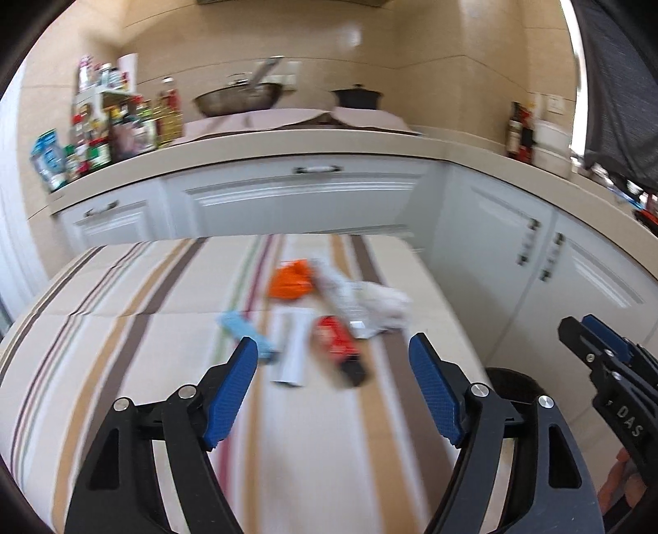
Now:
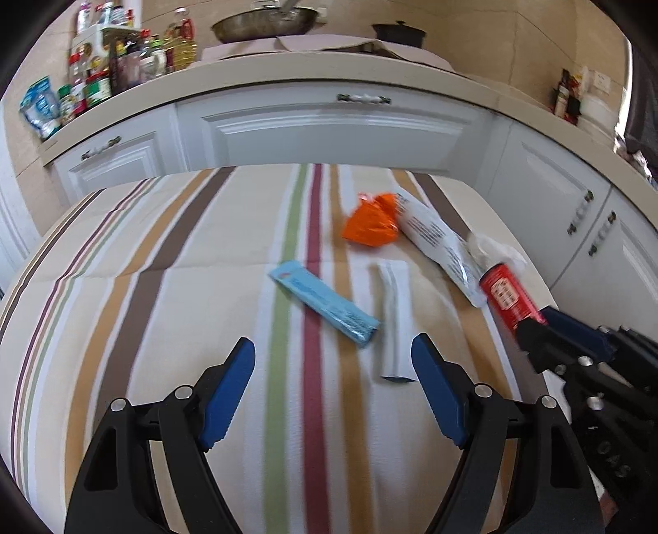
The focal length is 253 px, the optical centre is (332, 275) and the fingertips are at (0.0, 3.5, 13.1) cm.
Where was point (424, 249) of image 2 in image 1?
[328, 298]
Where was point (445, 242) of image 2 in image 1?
[340, 292]
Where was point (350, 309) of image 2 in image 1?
[262, 341]
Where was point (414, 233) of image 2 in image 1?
[322, 287]
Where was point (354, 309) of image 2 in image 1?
[266, 341]
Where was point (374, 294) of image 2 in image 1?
[281, 331]
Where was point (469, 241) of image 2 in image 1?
[364, 289]
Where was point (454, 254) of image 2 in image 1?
[346, 300]
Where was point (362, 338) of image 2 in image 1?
[264, 358]
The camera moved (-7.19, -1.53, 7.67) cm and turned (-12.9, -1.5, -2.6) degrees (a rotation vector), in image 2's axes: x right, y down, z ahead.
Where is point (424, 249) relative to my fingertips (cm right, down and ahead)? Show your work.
In image 1: (328, 298)
Lens distortion: small
Without the rotation = (328, 298) rotated by (12.9, 1.5, 2.6) degrees = (335, 241)
Parallax in x = 335 - 424 = -89 px
Pixels from centre = 335 - 332 = 3 px
Depth = (focal length × move right - pixels from centre × move ahead) / parallax = (253 × (-7.19) - 3 × 7.67) / (-89) = (-1819.07 - 23.01) / (-89) = -1842.08 / (-89) = 20.7 cm
Right of the camera ≈ 7.9 cm
Down from the camera ≈ -2.3 cm
Offset = (right, down, depth) - fingertips = (7.9, -2.3, 20.7) - (0.0, 3.5, 13.1) = (7.9, -5.8, 7.6) cm
Between the fingers? no
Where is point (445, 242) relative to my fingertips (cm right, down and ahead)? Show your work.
In image 1: (340, 292)
Lens distortion: too large to triangulate
Estimated depth ≈ 18.3 cm
Right of the camera ≈ 8.8 cm
Down from the camera ≈ -2.6 cm
Offset = (right, down, depth) - fingertips = (8.8, -2.6, 18.3) - (0.0, 3.5, 13.1) = (8.8, -6.1, 5.2) cm
Between the fingers? no
